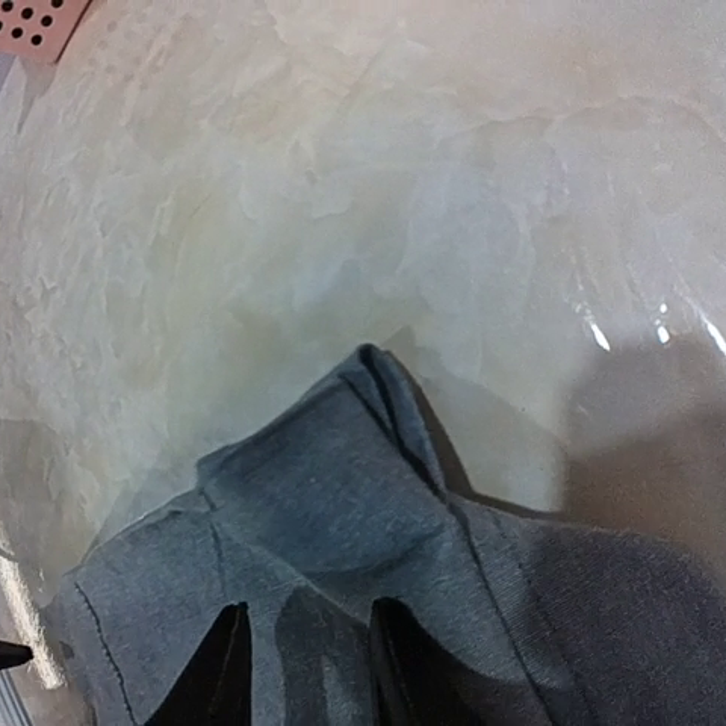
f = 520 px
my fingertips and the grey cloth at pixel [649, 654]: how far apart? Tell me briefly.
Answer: approx 0.067 metres
